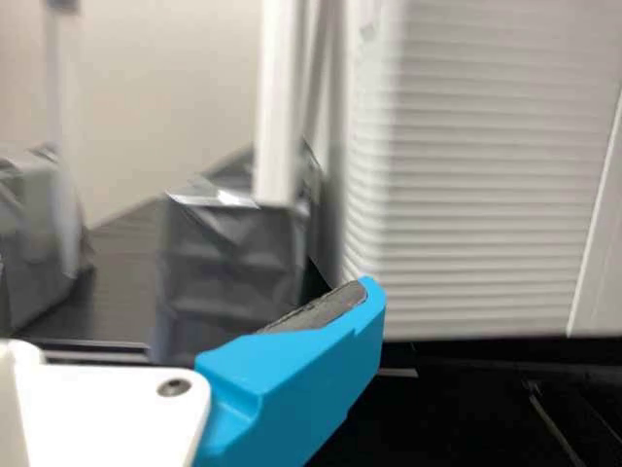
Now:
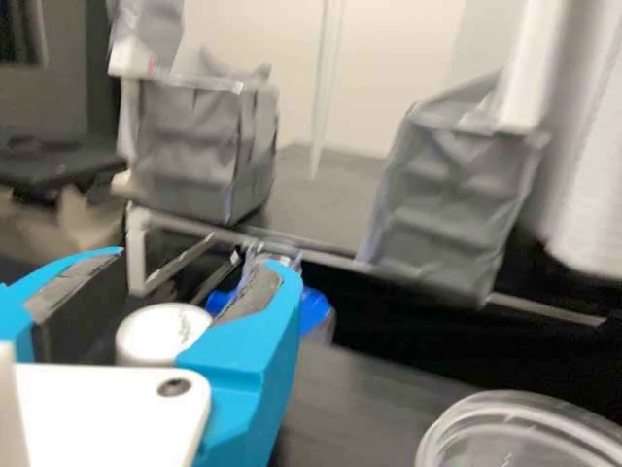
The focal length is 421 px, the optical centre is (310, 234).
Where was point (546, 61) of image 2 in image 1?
[287, 133]
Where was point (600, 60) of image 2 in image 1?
[349, 123]
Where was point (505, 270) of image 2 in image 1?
hidden
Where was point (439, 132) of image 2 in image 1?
[202, 211]
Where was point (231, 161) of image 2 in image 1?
out of view
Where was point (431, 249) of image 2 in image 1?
[225, 335]
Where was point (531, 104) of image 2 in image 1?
[281, 177]
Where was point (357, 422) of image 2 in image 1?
out of view
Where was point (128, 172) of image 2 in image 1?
out of view
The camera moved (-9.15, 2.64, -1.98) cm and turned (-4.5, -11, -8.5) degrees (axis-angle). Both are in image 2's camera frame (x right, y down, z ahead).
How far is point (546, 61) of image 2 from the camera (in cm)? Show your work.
In image 1: (287, 133)
Lens distortion: small
Without the rotation = (287, 133) rotated by (4.5, 11, 8.5) degrees = (387, 100)
Parallax in x = 387 - 546 = -159 px
Pixels from centre = 387 - 310 = 77 px
Depth = (focal length × move right - pixels from centre × move ahead) / parallax = (421 × (-9.15) - 77 × (-1.98)) / (-159) = (-3852.15 - (-152.46)) / (-159) = -3699.69 / (-159) = 23.3 cm
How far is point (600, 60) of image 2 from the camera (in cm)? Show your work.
In image 1: (349, 123)
Lens distortion: small
Without the rotation = (349, 123) rotated by (4.5, 11, 8.5) degrees = (455, 95)
Parallax in x = 455 - 600 = -145 px
Pixels from centre = 455 - 310 = 145 px
Depth = (focal length × move right - pixels from centre × move ahead) / parallax = (421 × (-9.15) - 145 × (-1.98)) / (-145) = (-3852.15 - (-287.1)) / (-145) = -3565.05 / (-145) = 24.6 cm
